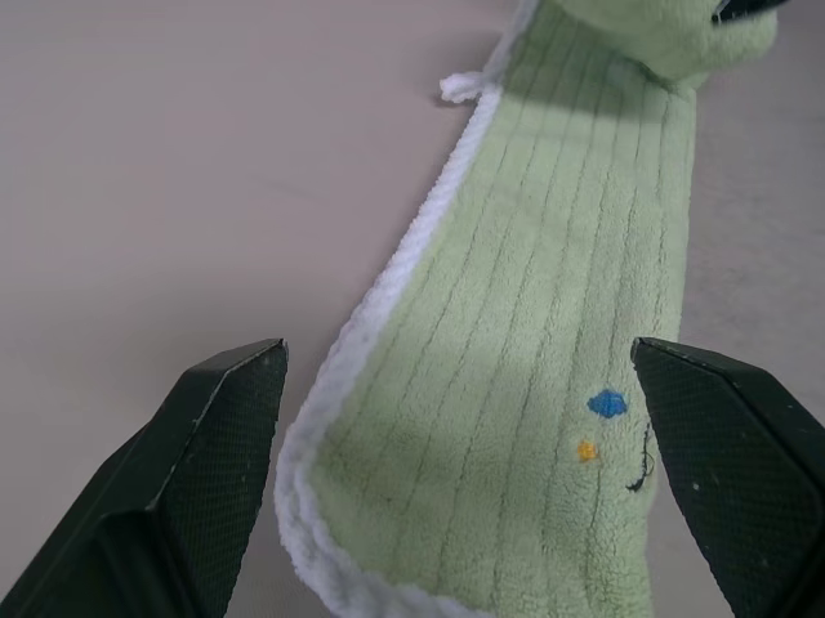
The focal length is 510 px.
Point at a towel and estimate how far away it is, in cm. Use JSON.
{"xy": [468, 457], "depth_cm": 15.0}
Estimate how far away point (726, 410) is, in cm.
7.3
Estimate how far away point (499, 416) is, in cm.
16.0
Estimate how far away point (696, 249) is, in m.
0.217
